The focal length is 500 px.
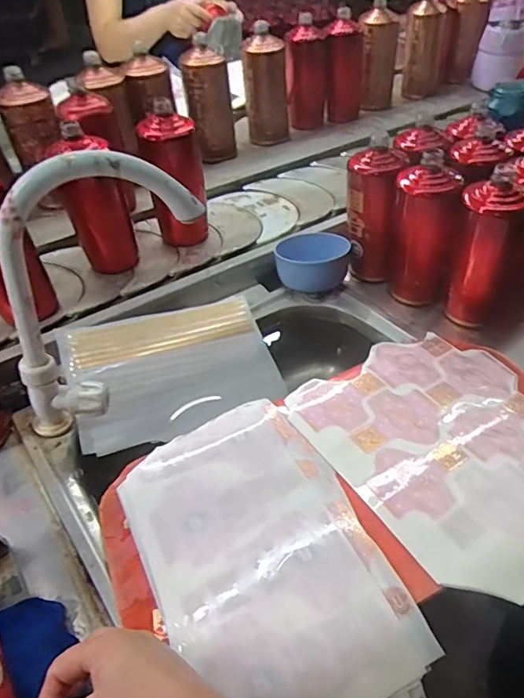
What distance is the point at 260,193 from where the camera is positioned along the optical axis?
93.2cm

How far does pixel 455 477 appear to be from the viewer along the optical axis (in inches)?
19.16

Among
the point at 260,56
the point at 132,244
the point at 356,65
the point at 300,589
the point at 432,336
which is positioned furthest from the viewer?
the point at 356,65

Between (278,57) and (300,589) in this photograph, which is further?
(278,57)

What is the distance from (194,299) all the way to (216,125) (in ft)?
1.32

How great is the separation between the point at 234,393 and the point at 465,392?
0.971ft

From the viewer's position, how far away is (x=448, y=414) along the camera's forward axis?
21.46 inches

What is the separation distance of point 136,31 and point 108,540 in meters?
1.14

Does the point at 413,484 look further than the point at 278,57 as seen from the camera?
No

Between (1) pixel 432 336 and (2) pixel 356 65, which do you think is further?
(2) pixel 356 65

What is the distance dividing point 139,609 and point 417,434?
326mm

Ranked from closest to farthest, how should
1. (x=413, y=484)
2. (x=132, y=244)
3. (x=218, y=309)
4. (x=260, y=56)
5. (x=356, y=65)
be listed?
(x=413, y=484) < (x=218, y=309) < (x=132, y=244) < (x=260, y=56) < (x=356, y=65)

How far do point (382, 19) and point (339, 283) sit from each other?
0.64m

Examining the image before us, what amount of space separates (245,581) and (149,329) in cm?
38.2

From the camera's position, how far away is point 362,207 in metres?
0.70

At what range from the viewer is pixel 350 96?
3.665ft

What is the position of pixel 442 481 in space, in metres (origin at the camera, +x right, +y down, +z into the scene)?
(0.183, 0.134, 0.486)

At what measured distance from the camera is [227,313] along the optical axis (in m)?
0.73

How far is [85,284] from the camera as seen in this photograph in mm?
748

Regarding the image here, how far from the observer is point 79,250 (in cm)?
78.5

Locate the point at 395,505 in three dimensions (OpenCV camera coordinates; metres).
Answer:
(0.131, 0.153, 0.470)

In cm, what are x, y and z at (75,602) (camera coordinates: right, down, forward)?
(-16.2, 22.1, 43.1)

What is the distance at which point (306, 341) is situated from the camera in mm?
804
